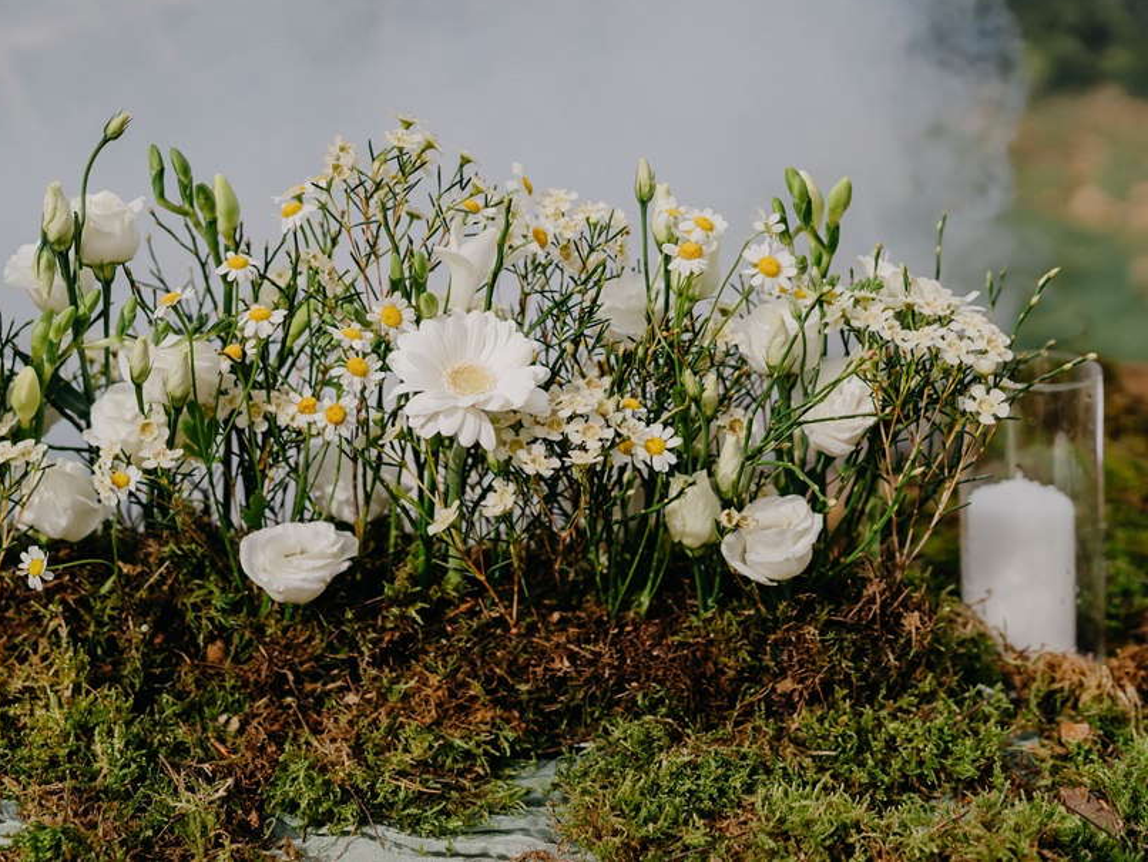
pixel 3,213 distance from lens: 1458 mm.
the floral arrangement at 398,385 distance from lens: 1034 mm.
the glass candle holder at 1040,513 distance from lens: 1178 mm.
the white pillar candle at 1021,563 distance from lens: 1189 mm.
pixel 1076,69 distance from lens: 1503 mm.
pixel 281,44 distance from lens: 1438 mm.
